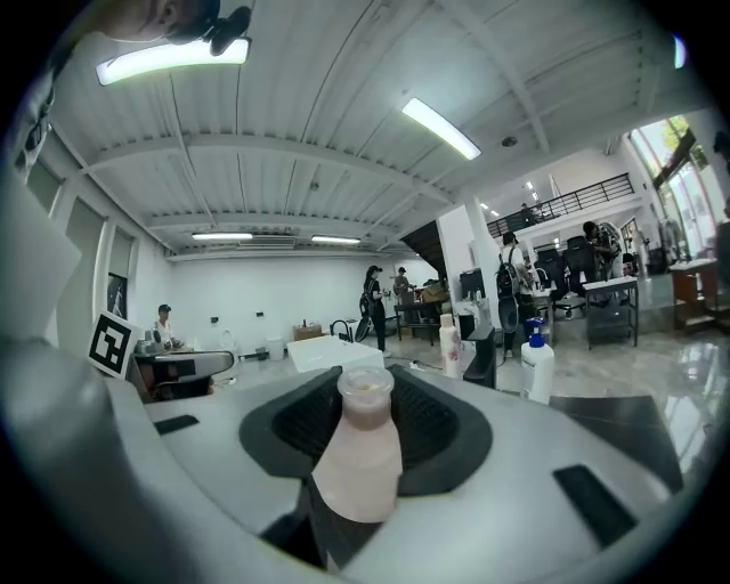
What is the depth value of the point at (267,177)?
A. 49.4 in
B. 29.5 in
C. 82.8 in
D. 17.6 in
C. 82.8 in
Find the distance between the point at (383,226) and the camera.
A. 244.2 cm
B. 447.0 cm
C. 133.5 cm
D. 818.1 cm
B. 447.0 cm
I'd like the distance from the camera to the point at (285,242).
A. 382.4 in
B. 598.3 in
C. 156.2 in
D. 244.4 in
C. 156.2 in
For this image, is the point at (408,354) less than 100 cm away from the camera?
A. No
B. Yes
A. No
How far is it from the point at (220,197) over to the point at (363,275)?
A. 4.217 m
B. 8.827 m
A. 4.217 m
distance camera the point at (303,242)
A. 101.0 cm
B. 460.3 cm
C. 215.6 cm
B. 460.3 cm
